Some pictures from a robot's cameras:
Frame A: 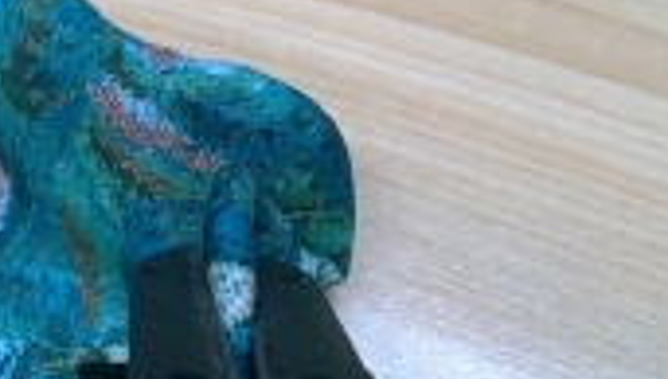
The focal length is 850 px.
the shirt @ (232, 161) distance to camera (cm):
9.5
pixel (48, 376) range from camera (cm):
8.6
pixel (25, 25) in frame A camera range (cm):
10.1
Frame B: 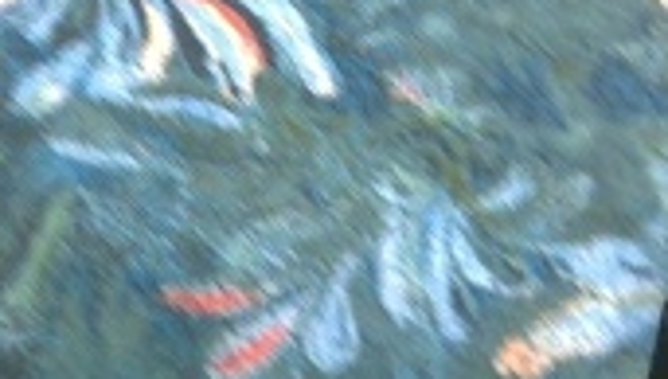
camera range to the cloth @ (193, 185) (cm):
13.8
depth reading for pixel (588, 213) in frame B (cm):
15.3
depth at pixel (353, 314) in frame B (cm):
13.4
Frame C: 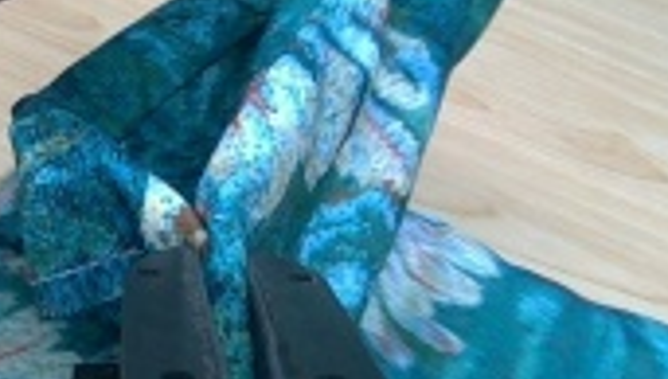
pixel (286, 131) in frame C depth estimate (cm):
12.2
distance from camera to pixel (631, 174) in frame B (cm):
15.9
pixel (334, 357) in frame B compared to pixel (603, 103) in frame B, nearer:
pixel (334, 357) in frame B
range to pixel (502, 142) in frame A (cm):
14.1
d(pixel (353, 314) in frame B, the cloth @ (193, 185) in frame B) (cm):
3.3
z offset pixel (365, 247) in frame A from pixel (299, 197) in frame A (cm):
3.0
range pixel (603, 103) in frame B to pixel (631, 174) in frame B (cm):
1.5
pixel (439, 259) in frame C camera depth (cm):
25.8
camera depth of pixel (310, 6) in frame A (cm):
15.1
